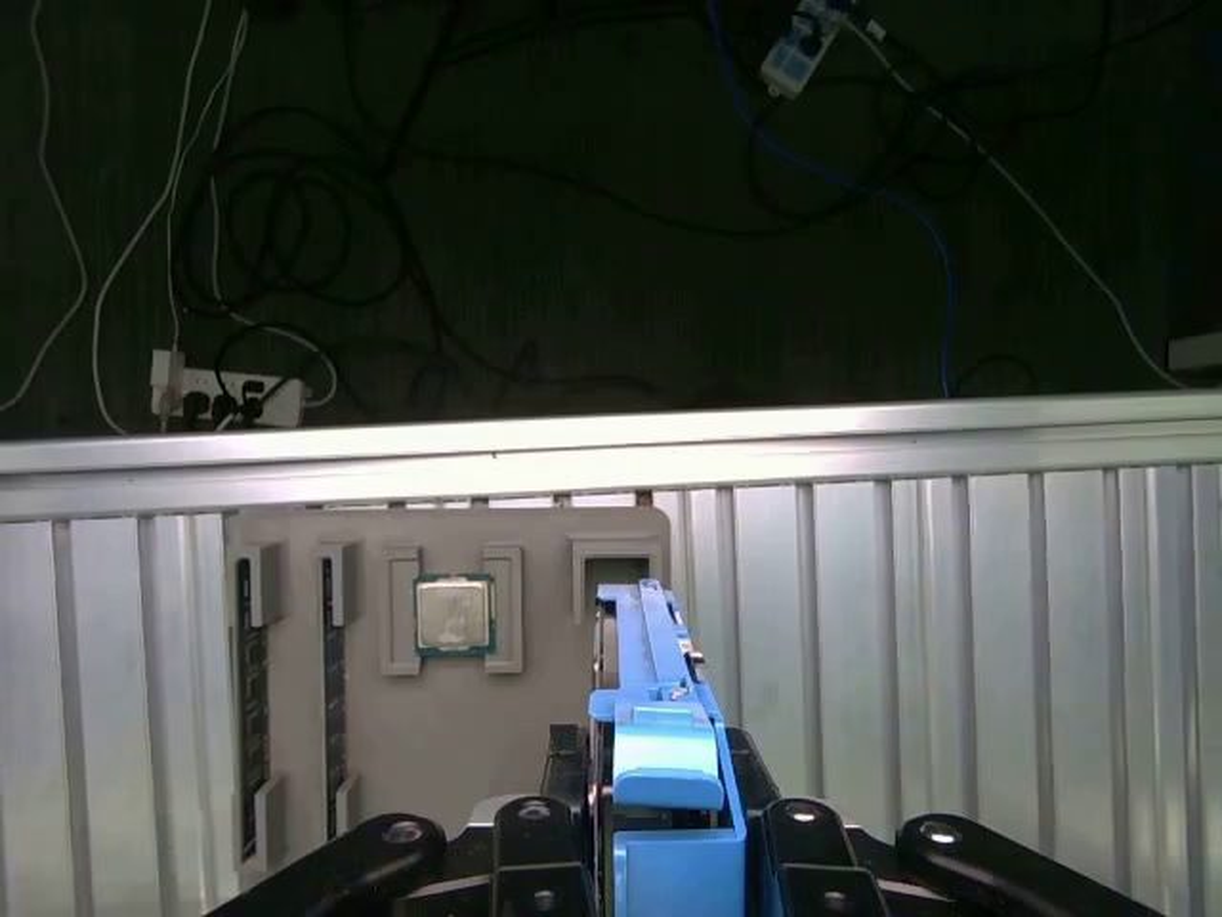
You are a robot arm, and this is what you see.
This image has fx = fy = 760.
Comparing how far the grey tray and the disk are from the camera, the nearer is the disk.
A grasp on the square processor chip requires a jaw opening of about 0.036 meters.
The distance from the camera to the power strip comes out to 1.160 meters.
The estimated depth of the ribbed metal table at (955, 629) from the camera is 0.376 meters.
